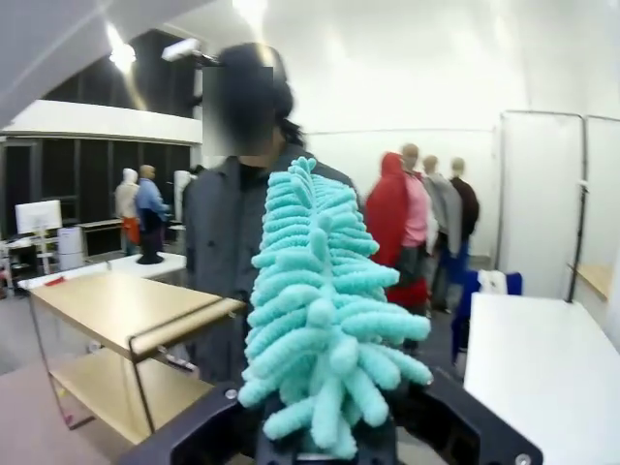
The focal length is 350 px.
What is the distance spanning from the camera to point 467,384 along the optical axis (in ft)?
2.673

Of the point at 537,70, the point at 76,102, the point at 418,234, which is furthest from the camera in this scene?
the point at 76,102

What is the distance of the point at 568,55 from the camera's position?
397.4 cm

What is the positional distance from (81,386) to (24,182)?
621.2 cm

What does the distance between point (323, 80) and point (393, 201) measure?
3.997 meters

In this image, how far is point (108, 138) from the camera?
5658 mm

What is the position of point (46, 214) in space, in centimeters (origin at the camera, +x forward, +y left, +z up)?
(404.3, 384.9, 41.7)

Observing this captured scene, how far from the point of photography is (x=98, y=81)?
5.086 m

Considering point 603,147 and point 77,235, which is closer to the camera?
point 603,147

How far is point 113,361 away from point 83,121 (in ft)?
20.626

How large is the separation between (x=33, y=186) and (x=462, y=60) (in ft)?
24.677

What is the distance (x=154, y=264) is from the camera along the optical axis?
87.04 inches

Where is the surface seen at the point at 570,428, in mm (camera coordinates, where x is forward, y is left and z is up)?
(553, -596, -425)

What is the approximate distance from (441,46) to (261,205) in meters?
5.412

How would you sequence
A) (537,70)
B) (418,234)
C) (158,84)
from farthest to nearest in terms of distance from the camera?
(158,84) > (537,70) > (418,234)

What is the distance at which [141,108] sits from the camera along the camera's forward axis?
5.871 meters

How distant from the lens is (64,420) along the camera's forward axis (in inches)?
23.50

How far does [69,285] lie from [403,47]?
5725 millimetres

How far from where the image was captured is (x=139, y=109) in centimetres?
587.6

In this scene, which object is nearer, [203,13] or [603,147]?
[603,147]

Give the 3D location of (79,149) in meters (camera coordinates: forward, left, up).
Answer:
(5.380, 4.315, 1.754)

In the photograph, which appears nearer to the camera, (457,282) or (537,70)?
(457,282)

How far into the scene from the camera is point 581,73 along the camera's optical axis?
3935 millimetres
